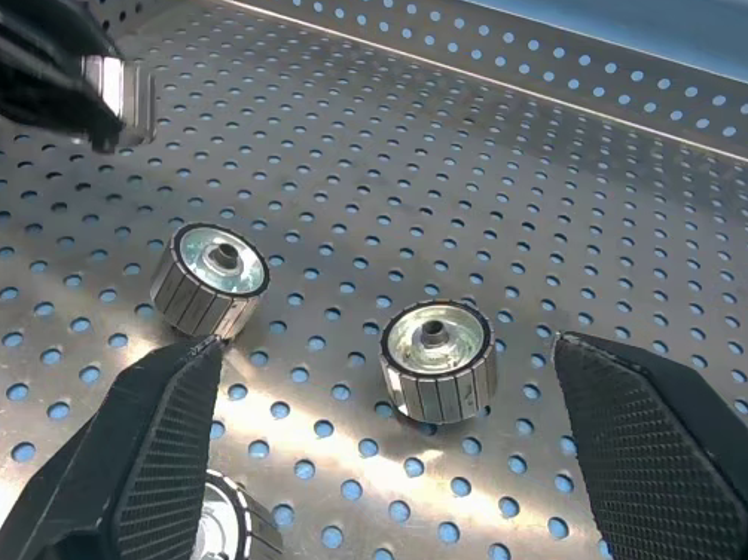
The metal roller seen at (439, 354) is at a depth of 8 inches.
